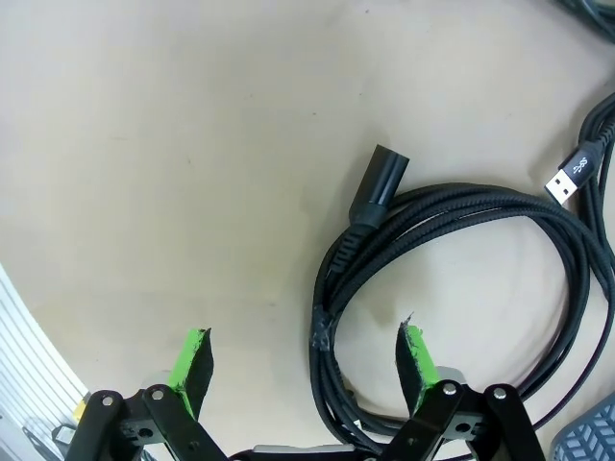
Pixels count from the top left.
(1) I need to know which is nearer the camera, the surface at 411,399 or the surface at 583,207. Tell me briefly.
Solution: It's the surface at 411,399.
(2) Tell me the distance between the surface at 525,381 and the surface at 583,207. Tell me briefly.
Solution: Estimated: 11.3 centimeters.
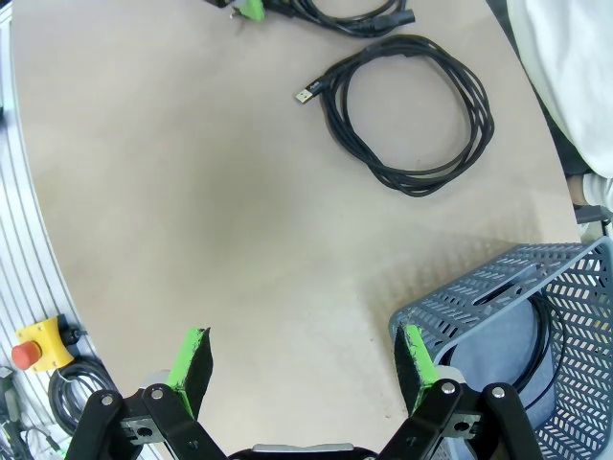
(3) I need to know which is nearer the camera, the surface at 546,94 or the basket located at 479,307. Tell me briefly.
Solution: It's the basket located at 479,307.
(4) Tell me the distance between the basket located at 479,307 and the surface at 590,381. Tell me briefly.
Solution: Estimated: 24.2 centimeters.
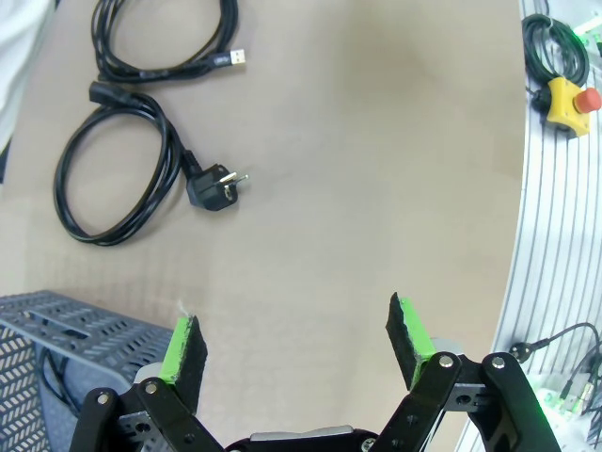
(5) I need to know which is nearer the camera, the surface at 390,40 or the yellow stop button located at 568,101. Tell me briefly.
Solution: It's the surface at 390,40.
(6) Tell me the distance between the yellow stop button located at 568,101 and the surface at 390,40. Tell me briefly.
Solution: Estimated: 33.6 centimeters.
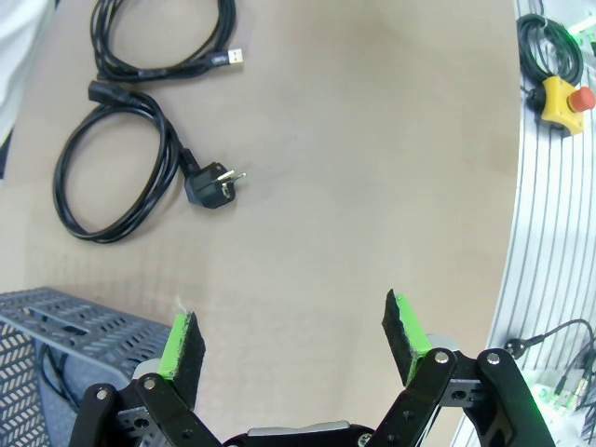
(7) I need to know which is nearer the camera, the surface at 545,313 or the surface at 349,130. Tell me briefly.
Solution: It's the surface at 349,130.
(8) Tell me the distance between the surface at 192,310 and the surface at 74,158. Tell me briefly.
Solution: Estimated: 21.0 centimeters.
